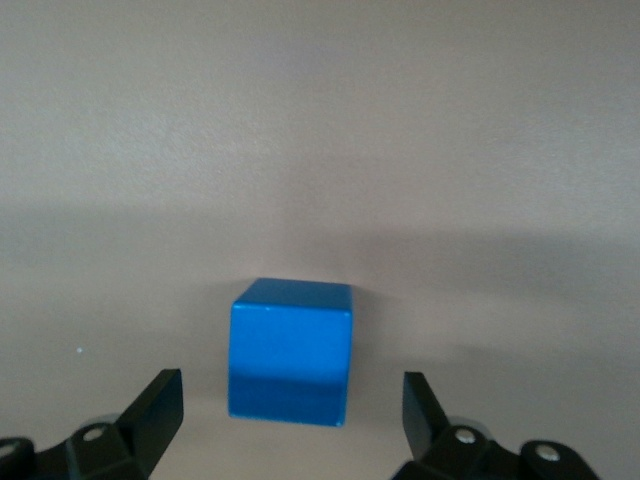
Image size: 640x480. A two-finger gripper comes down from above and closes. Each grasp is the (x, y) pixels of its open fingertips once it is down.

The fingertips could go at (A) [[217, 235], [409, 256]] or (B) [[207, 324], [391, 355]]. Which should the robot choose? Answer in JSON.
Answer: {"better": "B", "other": "misses"}

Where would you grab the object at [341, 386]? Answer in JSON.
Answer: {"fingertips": [[224, 332], [373, 345]]}

